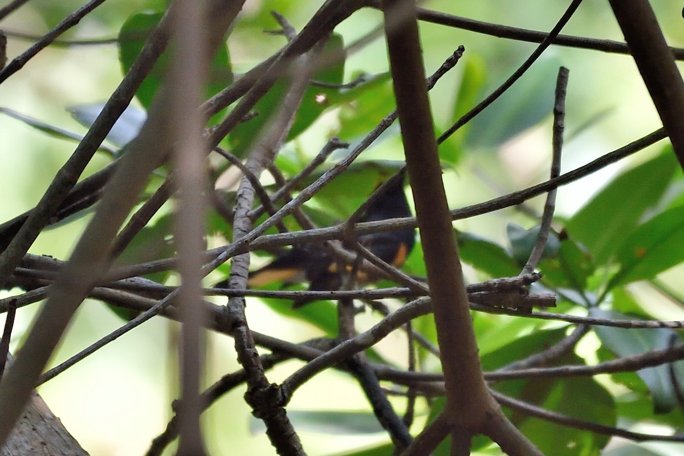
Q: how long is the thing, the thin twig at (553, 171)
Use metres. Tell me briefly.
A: Probably 0.104 m.
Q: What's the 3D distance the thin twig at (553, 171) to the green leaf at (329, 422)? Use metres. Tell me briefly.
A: Somewhere around 0.327 m.
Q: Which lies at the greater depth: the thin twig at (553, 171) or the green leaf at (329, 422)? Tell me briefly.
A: The green leaf.
